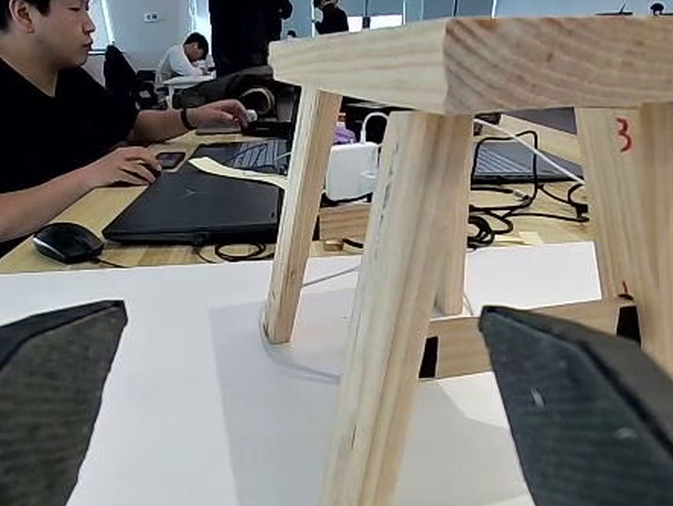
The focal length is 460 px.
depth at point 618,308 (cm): 23.2
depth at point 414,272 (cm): 16.4
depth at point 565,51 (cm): 12.9
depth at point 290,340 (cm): 40.4
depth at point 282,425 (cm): 30.9
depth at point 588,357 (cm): 6.5
